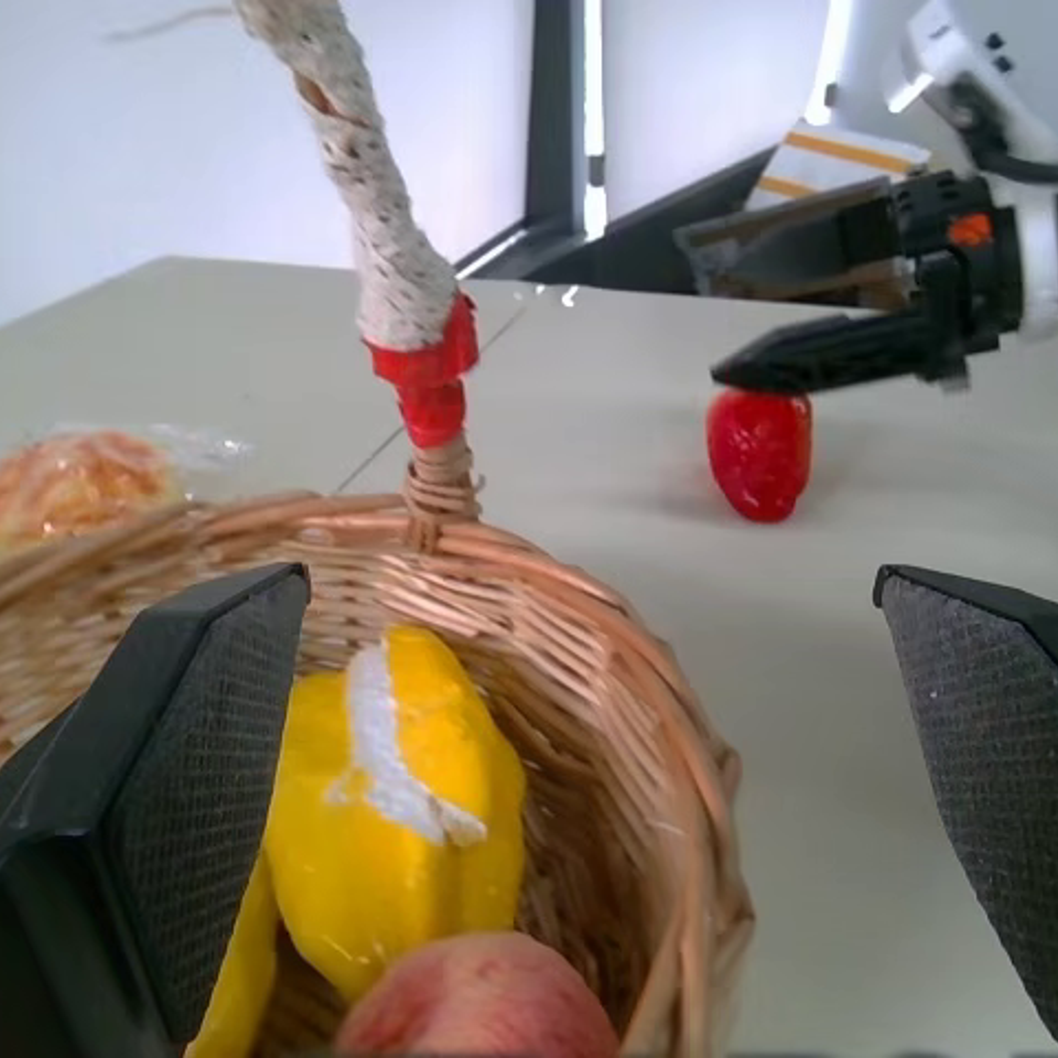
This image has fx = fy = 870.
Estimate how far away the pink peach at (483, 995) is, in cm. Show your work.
True size ≈ 4.2 cm
Endpoints: (366, 995), (594, 995)
Size in the image = 594 − 366 = 228 px
Depth = focal length × true size ÷ size in the image = 870 × 4.2 ÷ 228 = 16.0 cm
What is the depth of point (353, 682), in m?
0.229
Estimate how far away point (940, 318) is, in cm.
28.4
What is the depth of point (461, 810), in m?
0.195
